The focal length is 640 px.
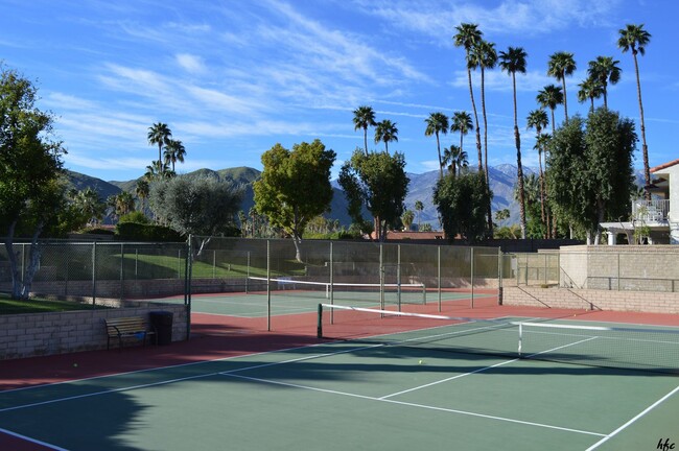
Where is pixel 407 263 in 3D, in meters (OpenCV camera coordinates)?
(5.28, 2.94, 49.41)

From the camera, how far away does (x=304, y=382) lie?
1227 centimetres

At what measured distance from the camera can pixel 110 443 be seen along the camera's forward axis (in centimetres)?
820

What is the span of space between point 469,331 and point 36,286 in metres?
21.3

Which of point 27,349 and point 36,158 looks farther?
point 36,158

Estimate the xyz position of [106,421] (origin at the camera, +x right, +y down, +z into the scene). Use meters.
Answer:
(-3.39, 2.84, 9.29)

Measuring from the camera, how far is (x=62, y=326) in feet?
51.9

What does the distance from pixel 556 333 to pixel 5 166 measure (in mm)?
18567

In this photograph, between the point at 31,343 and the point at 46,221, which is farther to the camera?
the point at 46,221

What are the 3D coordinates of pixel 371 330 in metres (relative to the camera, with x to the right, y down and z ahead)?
(1.04, 3.42, 20.88)

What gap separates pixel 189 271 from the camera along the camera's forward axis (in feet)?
61.4

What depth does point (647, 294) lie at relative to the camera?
2827 centimetres

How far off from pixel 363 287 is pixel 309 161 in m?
16.3

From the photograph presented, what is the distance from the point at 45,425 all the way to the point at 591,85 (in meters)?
66.7

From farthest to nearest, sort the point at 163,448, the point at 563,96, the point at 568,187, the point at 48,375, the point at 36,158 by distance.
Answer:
the point at 563,96 → the point at 568,187 → the point at 36,158 → the point at 48,375 → the point at 163,448

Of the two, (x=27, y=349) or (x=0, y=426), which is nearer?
(x=0, y=426)

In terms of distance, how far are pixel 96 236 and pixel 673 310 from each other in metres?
44.5

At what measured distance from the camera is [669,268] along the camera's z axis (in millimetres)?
31641

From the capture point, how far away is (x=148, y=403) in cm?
1043

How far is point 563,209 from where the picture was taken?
47594 mm

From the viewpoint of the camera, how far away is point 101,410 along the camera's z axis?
9938mm

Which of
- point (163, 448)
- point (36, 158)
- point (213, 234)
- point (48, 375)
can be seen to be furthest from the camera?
point (213, 234)

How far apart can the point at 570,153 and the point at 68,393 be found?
42225 millimetres
